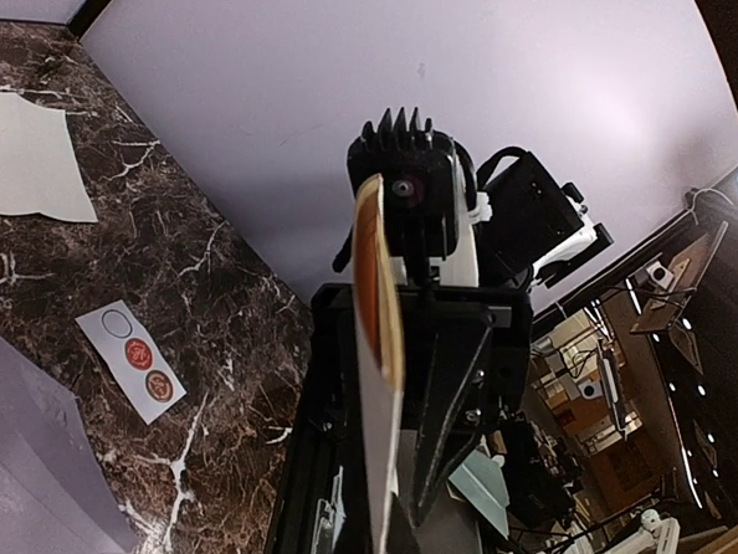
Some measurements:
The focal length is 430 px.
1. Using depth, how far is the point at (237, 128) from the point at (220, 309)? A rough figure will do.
34 cm
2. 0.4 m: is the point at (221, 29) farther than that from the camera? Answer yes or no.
Yes
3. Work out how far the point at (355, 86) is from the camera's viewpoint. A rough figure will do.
65 cm
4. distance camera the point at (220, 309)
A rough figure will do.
51 cm
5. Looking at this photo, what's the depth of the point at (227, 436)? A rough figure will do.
40 cm
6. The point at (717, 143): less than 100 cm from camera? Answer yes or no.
Yes
